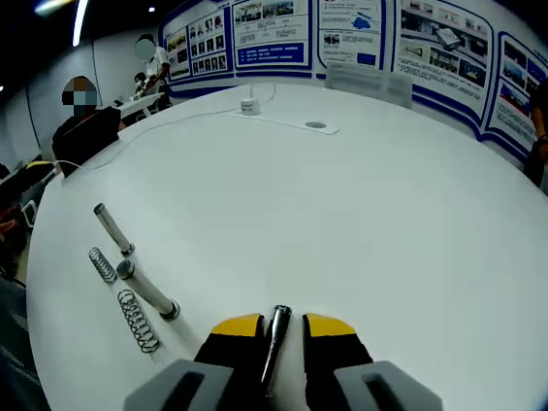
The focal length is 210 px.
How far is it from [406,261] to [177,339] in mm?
185

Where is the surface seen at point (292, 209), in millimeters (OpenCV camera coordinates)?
(18, 4, 196)

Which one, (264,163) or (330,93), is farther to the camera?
(330,93)

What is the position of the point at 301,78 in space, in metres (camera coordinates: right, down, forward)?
(0.289, -1.461, 1.998)

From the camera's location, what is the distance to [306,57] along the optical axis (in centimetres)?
178.4

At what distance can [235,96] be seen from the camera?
0.705m

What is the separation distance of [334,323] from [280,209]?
127 millimetres

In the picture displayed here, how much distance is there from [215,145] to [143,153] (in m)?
0.175

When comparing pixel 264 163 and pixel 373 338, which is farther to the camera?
pixel 264 163

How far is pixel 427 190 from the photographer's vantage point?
214 mm

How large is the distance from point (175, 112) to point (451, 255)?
0.807 m

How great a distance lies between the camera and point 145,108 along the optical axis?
1.625 meters

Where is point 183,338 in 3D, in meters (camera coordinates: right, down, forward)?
(-0.061, 0.086, 0.105)

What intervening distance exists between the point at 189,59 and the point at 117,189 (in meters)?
3.860

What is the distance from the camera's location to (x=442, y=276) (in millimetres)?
123

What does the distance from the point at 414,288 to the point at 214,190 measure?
0.219 m

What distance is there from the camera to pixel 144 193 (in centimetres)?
23.5

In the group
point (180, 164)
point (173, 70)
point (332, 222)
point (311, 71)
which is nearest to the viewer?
point (332, 222)

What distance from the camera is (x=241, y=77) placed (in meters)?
2.452

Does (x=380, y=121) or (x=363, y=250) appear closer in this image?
(x=363, y=250)

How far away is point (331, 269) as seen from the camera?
0.468 feet

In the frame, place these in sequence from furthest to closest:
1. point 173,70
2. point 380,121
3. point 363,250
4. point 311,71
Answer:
point 173,70 → point 311,71 → point 380,121 → point 363,250

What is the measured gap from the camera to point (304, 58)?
5.937 feet
